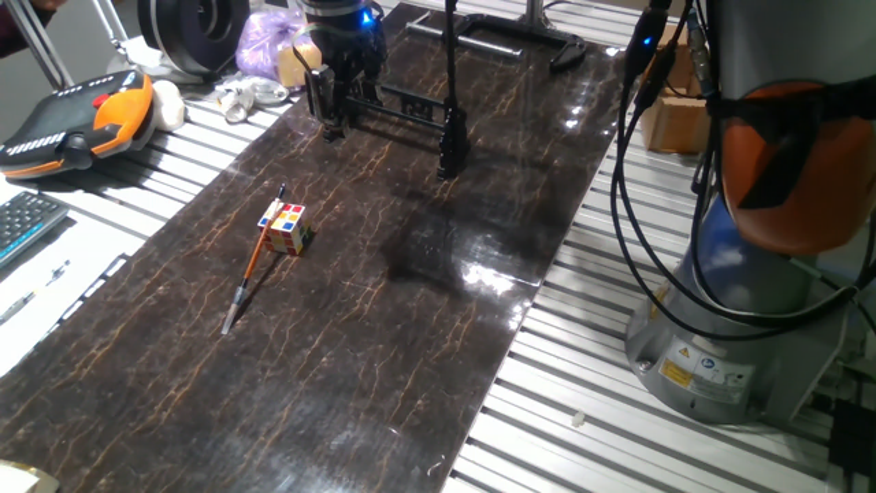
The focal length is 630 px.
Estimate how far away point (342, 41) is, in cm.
71.3
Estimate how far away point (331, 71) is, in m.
0.738
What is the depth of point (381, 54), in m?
0.819
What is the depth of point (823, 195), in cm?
46.4
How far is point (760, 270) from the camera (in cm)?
52.7
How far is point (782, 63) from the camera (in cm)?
45.0
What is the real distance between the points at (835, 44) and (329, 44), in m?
0.497
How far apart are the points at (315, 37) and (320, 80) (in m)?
0.050
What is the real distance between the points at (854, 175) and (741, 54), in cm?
12.0
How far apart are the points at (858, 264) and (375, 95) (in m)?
0.589
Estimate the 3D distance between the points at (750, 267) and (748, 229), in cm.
4.4
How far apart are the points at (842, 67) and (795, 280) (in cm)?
17.1
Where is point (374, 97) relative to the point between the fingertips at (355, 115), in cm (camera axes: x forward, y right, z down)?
2.2, 2.3, -2.9
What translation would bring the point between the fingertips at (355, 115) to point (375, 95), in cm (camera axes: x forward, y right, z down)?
1.8, 2.5, -3.1
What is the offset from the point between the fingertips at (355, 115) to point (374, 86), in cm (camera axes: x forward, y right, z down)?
0.8, 2.5, -4.0
